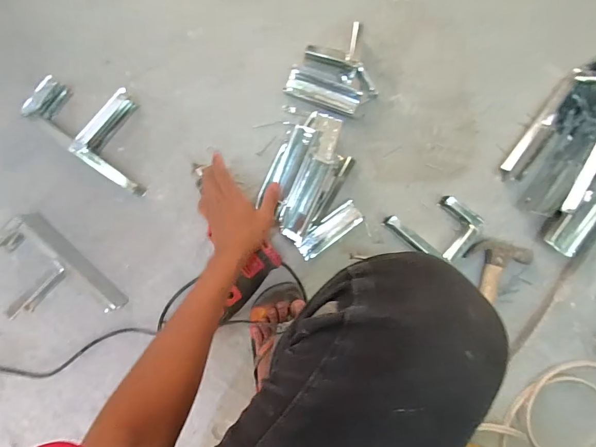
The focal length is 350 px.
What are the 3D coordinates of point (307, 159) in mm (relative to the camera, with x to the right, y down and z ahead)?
(17, -110, 603)

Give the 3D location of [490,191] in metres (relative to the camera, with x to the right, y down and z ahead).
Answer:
(0.377, -0.062, 0.686)

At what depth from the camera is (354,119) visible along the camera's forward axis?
0.670 meters

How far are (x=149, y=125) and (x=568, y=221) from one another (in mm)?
791

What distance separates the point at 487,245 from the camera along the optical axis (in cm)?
65.7

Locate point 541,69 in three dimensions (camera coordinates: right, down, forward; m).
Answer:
(0.477, -0.302, 0.685)

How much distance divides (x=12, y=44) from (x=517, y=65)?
37.25 inches

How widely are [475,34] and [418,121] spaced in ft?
0.704

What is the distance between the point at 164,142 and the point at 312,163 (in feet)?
0.961

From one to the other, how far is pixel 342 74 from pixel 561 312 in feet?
1.998

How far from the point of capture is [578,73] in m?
0.634

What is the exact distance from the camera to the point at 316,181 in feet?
2.014

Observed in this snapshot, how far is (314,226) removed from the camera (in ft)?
2.046

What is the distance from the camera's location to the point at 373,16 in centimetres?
65.7

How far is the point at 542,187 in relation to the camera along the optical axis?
0.662 metres

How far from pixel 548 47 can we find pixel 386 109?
1.144 feet

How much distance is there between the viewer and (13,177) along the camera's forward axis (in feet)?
2.129

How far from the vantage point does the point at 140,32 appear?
2.078 feet

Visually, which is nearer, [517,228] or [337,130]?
[337,130]
